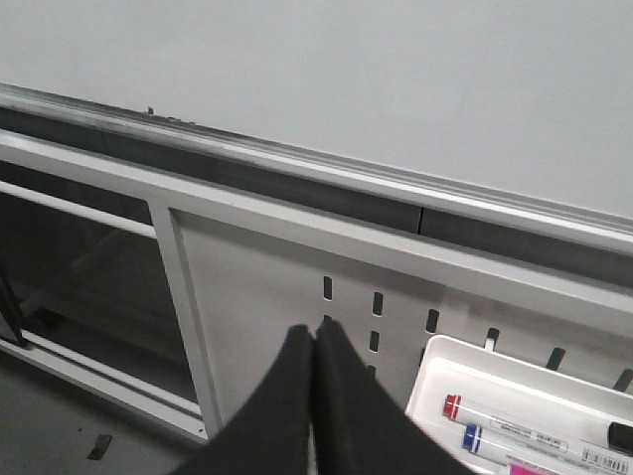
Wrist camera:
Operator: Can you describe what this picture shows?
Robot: A dark, blurry gripper points toward a pale table or bench with a metal frame, with a white tray of markers at the lower right and a grey floor at the lower left.
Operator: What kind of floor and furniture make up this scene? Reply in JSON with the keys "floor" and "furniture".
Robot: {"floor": "plain dark grey", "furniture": "light-coloured table or workbench with a metal frame"}
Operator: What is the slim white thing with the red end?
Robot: Most likely a marker
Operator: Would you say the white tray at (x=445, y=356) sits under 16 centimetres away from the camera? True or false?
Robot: False.
